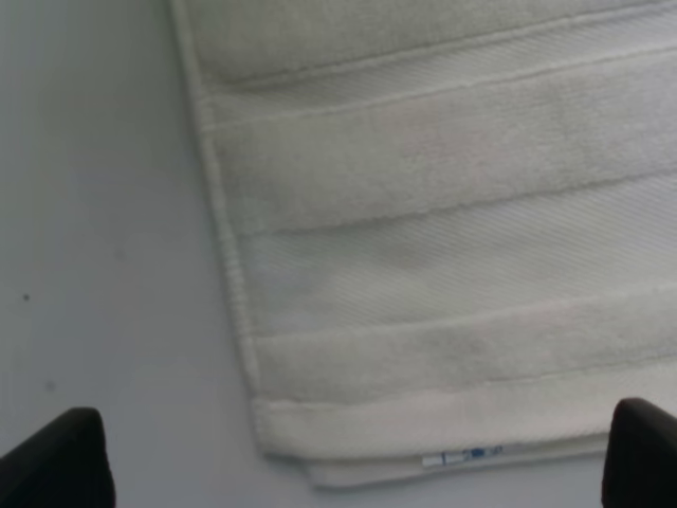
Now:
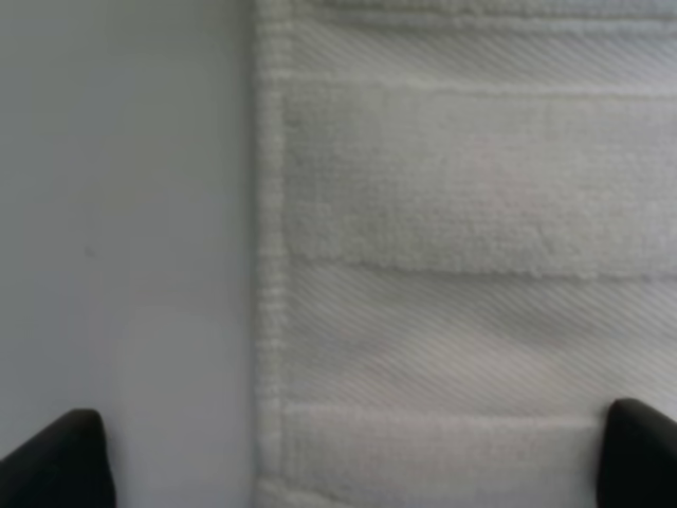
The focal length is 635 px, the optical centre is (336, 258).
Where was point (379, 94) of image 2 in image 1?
[267, 126]
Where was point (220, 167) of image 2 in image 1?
[185, 190]
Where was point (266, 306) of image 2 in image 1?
[228, 273]
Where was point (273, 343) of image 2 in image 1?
[238, 298]
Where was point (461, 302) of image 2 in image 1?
[351, 246]
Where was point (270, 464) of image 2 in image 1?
[254, 384]
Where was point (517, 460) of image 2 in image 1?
[419, 353]
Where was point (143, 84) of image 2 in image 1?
[133, 149]
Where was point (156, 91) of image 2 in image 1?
[140, 152]
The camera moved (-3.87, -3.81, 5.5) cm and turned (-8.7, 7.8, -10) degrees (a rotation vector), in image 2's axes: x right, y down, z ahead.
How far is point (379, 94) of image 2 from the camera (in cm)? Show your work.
In image 1: (267, 126)
Lens distortion: small
With the camera's turn undone = (267, 126) rotated by (8.7, -7.8, 10) degrees = (207, -1)
Disparity in x = 207 - 379 = -172 px
Pixels from centre = 207 - 336 = -129 px
Depth = (focal length × move right - pixels from centre × move ahead) / disparity = (635 × (-3.87) - (-129) × 5.5) / (-172) = (-2457.45 - (-709.5)) / (-172) = -1747.95 / (-172) = 10.2 cm
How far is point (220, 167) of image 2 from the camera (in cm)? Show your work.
In image 1: (185, 190)
Lens distortion: small
With the camera's turn undone = (185, 190) rotated by (8.7, -7.8, 10) degrees = (108, 50)
Disparity in y = 50 - 167 = -117 px
Pixels from centre = 50 - 258 = -208 px
Depth = (focal length × move down - pixels from centre × move ahead) / disparity = (635 × (-3.81) - (-208) × 5.5) / (-117) = (-2419.35 - (-1144)) / (-117) = -1275.35 / (-117) = 10.9 cm
